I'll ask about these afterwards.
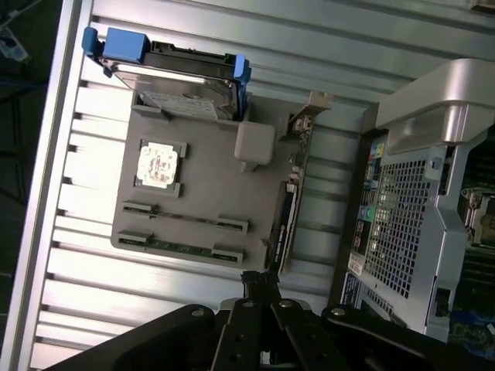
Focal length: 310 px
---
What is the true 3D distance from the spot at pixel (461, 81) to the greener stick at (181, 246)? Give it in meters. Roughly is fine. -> Around 0.30m
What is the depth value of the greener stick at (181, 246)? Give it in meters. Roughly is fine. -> Around 0.35m
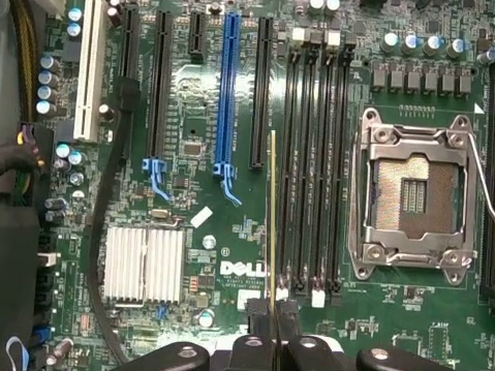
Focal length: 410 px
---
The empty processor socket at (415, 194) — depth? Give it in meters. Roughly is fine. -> Around 0.25m
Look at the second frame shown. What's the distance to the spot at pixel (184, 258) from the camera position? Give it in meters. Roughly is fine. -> Around 0.24m
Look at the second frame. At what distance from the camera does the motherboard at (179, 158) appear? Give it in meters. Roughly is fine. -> Around 0.25m
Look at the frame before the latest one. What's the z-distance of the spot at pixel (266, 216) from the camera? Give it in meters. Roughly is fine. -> Around 0.36m
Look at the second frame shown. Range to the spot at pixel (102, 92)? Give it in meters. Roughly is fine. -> Around 0.24m
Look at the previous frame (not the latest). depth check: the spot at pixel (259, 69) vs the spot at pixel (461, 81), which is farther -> The spot at pixel (259, 69)
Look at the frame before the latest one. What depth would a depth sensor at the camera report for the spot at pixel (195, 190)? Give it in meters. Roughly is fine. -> Around 0.36m
